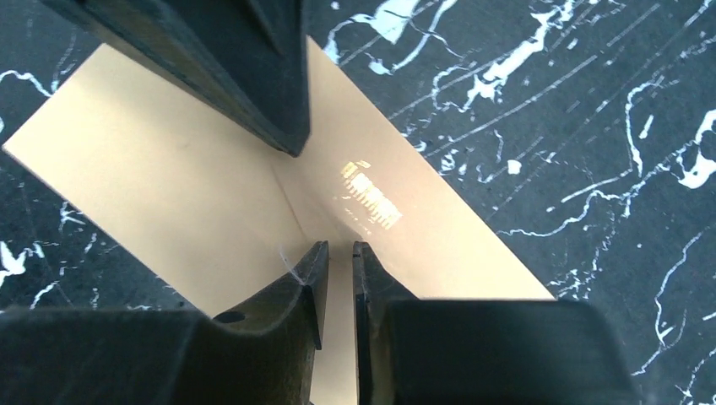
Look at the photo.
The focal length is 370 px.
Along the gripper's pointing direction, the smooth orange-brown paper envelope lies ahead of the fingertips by 11mm.
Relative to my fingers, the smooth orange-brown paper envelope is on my left.
